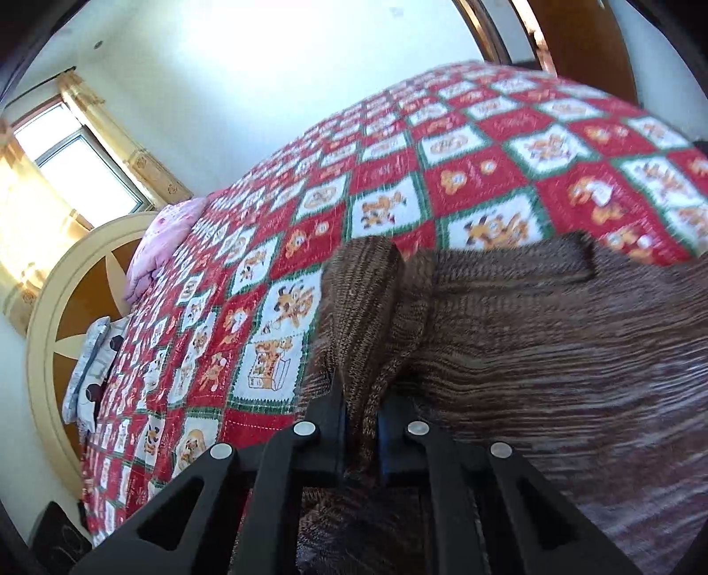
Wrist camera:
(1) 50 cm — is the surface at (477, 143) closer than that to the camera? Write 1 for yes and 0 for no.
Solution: 1
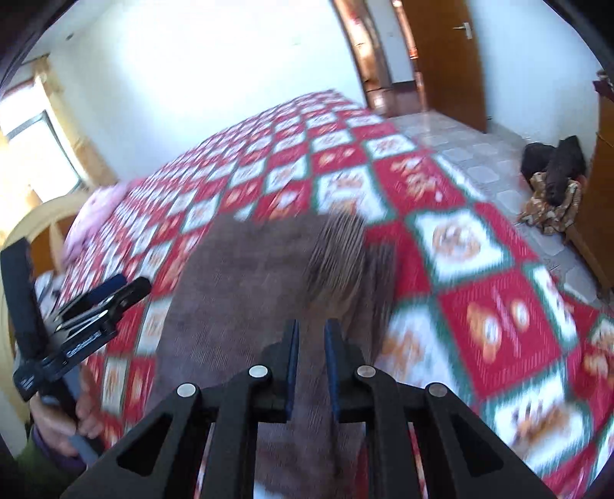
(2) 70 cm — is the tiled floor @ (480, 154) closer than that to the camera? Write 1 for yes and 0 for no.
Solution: 0
